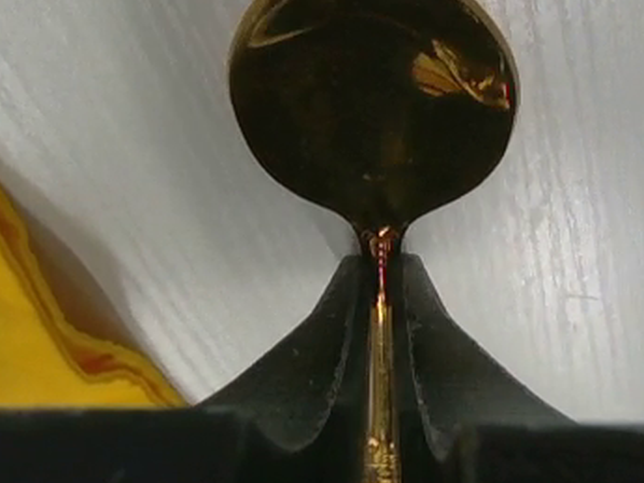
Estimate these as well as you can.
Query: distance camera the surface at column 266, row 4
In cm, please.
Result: 10.7 cm
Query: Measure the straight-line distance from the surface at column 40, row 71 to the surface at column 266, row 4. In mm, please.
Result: 38 mm
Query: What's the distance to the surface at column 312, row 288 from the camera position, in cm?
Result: 15.7 cm
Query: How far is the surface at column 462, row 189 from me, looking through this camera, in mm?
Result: 124 mm
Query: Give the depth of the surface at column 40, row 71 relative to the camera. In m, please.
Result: 0.117 m
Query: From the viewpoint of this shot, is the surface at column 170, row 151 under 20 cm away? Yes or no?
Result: yes
